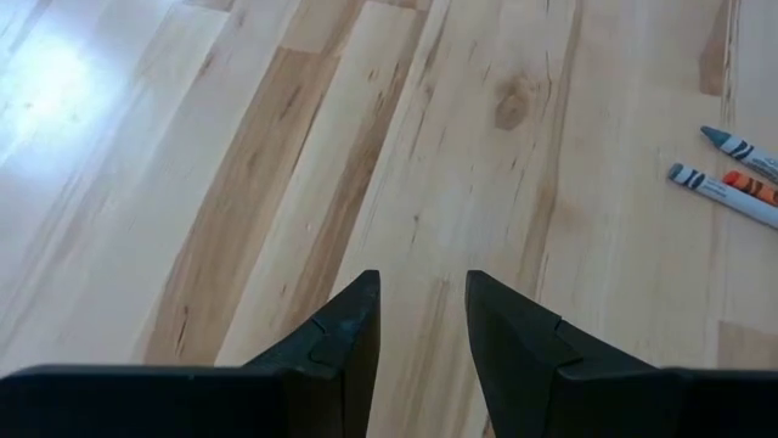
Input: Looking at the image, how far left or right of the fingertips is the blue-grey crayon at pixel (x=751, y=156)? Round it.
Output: 18 cm right
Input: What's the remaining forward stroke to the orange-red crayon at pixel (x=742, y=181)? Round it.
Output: Approx. 10 cm
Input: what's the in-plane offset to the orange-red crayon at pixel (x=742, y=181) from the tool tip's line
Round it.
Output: 17 cm right and 1 cm up
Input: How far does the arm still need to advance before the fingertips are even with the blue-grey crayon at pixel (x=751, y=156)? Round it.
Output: Approx. 11 cm
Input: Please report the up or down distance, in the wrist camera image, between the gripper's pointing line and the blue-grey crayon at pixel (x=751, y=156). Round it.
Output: 2 cm up
